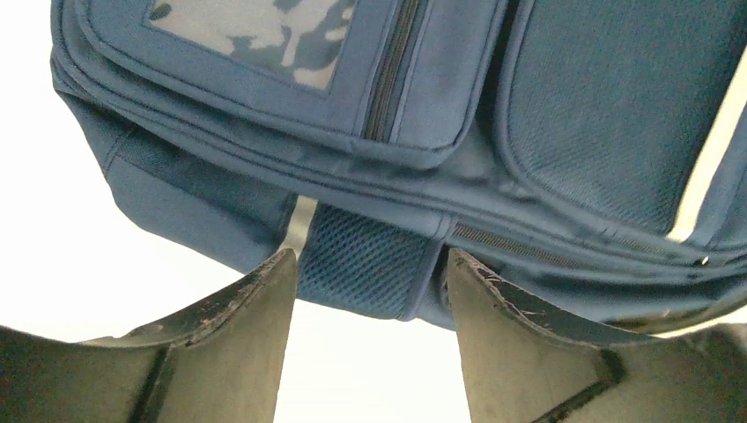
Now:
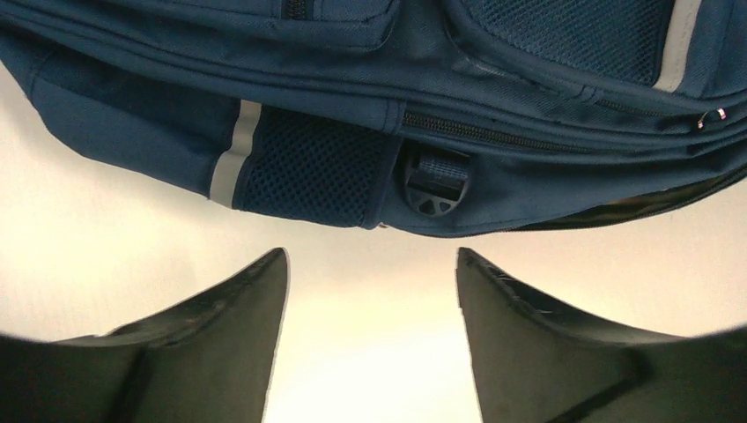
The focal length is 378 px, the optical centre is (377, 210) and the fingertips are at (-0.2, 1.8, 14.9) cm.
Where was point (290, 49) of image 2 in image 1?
[359, 159]
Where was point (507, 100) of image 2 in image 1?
[545, 222]
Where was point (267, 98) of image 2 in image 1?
[334, 199]
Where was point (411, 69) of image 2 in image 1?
[464, 187]
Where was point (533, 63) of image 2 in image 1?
[567, 203]
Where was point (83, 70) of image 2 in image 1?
[156, 152]
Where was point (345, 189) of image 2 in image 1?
[389, 286]
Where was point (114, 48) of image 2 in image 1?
[199, 140]
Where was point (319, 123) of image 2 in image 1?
[370, 223]
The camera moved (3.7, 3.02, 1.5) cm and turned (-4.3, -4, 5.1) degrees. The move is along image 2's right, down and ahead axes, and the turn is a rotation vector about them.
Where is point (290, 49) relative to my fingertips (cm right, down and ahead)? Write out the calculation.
Match in image 1: (359, 159)
Lens distortion: small
With the camera's turn undone = (359, 159) rotated by (4.3, 4, -5.1) degrees = (380, 131)
Disparity in x = 380 - 290 = 90 px
Pixels from centre = 380 - 377 = 3 px
Depth = (focal length · move right - pixels from centre · move ahead) / disparity = (378 · 3.7 - 3 · 1.5) / 90 = (1398.6 - 4.5) / 90 = 1394.1 / 90 = 15.5 cm
Right of the camera = (x - centre x) · depth / focal length = (290 - 377) · 15.5 / 378 = -3.6 cm
Down from the camera = (y - centre y) · depth / focal length = (49 - 210) · 15.5 / 378 = -6.6 cm
Offset = (right, down, depth) - fingertips = (-3.6, -6.6, 15.5) - (-0.2, 1.8, 14.9) = (-3.4, -8.4, 0.6) cm
If I closed now, would that point be between the fingertips? no
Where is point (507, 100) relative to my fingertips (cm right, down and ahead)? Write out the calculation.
Match in image 1: (545, 222)
Lens distortion: small
With the camera's turn undone = (545, 222) rotated by (4.3, 4, -5.1) degrees = (577, 177)
Disparity in y = 177 - 100 = 77 px
Pixels from centre = 177 - 210 = -33 px
Depth = (focal length · move down - pixels from centre · move ahead) / disparity = (378 · 3.02 - (-33) · 1.5) / 77 = (1141.56 - (-49.5)) / 77 = 1191.06 / 77 = 15.5 cm
Right of the camera = (x - centre x) · depth / focal length = (507 - 377) · 15.5 / 378 = 5.3 cm
Down from the camera = (y - centre y) · depth / focal length = (100 - 210) · 15.5 / 378 = -4.5 cm
Offset = (right, down, depth) - fingertips = (5.3, -4.5, 15.5) - (-0.2, 1.8, 14.9) = (5.5, -6.3, 0.6) cm
If I closed now, would that point be between the fingertips? no
